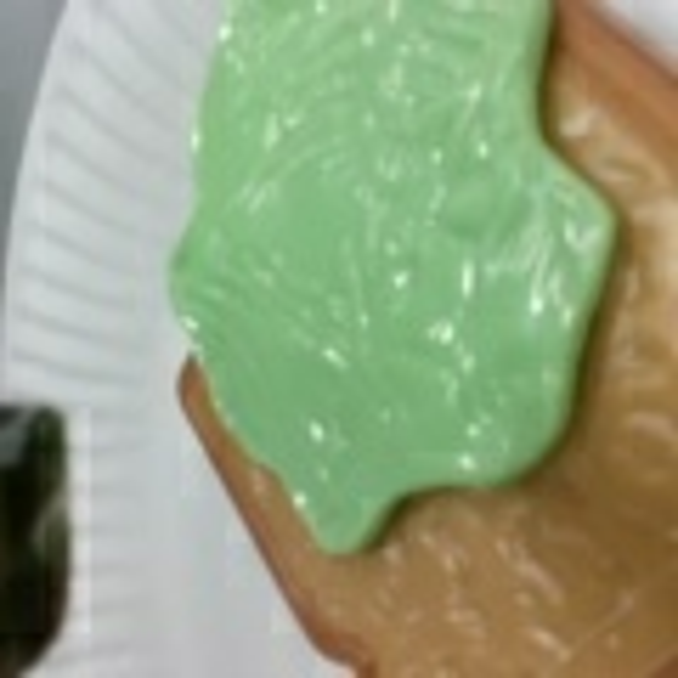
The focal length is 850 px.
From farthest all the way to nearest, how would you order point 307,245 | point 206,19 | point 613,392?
point 206,19 > point 307,245 > point 613,392

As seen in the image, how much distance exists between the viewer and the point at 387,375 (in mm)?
97

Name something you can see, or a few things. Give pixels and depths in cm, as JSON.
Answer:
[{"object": "plate", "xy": [98, 285], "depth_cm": 16.5}, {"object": "toast", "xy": [567, 567], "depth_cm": 8.5}, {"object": "lettuce", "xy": [398, 257], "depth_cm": 9.5}]

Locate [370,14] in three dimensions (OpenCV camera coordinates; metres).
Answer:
(0.000, -0.040, 0.099)

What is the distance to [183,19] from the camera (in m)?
0.136

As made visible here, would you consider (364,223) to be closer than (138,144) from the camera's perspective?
Yes

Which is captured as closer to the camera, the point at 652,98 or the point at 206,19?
the point at 652,98

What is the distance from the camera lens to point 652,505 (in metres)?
0.078

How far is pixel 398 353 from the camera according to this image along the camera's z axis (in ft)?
0.313

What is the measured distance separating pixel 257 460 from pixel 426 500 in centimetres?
3.1

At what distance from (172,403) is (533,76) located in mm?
103

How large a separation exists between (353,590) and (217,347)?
1.52 inches

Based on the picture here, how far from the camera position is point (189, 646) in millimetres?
164

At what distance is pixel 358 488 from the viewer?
10.3cm

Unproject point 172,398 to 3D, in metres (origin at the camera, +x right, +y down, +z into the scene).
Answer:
(-0.038, 0.006, 0.166)

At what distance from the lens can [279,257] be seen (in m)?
0.108

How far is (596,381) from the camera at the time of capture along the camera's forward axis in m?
0.080
